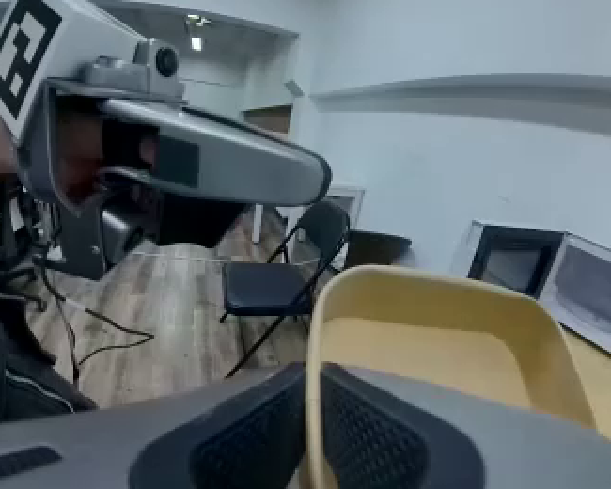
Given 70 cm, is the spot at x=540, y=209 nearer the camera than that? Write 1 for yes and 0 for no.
0
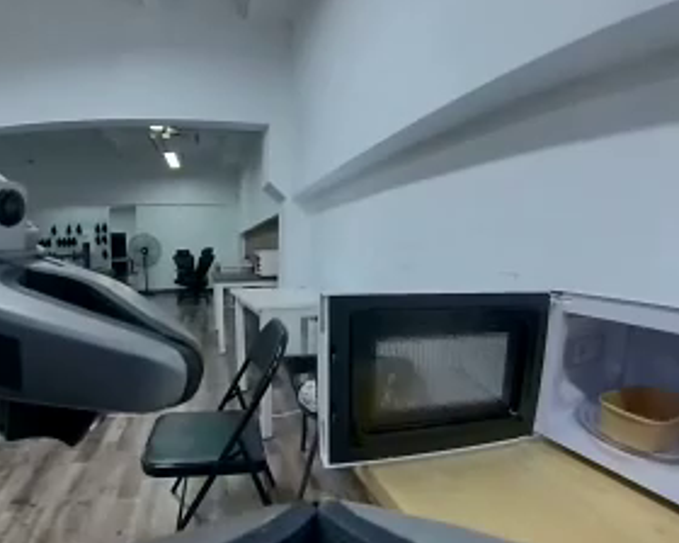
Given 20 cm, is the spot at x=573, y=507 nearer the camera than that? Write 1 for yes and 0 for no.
0
